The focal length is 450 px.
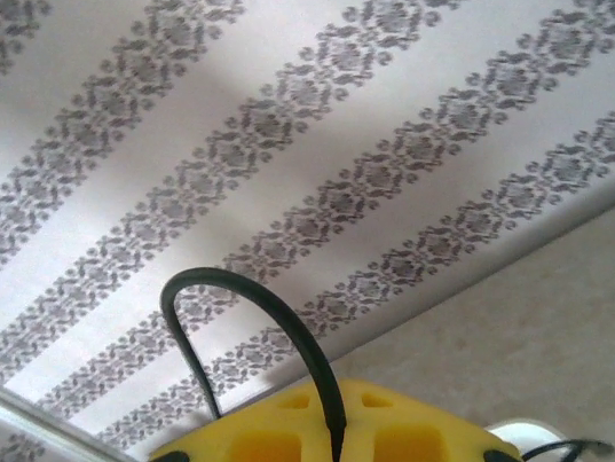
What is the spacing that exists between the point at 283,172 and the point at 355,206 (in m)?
0.101

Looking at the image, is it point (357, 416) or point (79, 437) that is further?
point (79, 437)

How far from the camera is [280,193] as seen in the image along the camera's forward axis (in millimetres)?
575

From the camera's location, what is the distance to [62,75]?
1.701 feet

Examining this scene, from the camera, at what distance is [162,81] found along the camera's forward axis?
51.2cm

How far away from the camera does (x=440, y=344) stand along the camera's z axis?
1.871 feet

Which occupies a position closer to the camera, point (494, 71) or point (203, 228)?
point (494, 71)

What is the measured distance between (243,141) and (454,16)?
0.873 feet

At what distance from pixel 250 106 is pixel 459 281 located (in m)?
0.362

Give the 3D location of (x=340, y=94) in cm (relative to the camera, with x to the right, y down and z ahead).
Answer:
(3.7, -15.1, 49.8)

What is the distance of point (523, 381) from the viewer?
0.454m

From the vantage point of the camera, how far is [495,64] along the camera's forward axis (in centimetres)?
46.2

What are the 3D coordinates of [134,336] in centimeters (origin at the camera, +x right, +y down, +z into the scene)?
(-28.3, 17.3, 74.8)

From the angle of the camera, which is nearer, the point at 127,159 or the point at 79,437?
the point at 127,159

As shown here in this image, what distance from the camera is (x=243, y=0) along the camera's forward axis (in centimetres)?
45.7

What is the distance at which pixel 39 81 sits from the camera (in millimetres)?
525

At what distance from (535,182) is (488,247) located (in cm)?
10.3

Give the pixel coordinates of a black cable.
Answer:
(305, 352)
